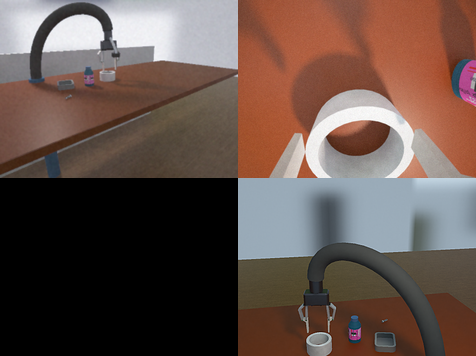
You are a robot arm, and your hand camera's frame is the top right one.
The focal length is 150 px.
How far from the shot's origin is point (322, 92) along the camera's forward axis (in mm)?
151

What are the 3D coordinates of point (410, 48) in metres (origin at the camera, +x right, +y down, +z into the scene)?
(0.057, -0.043, 0.147)

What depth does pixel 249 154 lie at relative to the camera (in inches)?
6.55

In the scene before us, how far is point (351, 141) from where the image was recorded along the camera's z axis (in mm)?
169

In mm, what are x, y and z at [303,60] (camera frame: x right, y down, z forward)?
(-54, -29, 141)

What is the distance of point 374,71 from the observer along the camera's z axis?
0.15m

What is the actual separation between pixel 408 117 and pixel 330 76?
101 millimetres

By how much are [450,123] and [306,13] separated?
22.2 centimetres

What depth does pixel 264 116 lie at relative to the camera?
153mm

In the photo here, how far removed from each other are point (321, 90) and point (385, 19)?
98 mm

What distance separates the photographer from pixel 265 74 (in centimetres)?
14.1

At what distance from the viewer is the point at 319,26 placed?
0.13 metres

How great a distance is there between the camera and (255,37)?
0.13 metres

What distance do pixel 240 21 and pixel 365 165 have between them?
22.3 cm

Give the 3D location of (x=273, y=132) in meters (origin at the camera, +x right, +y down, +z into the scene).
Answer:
(-0.102, 0.055, 0.159)

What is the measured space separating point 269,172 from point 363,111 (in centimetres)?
19.2

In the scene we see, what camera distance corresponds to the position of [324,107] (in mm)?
141
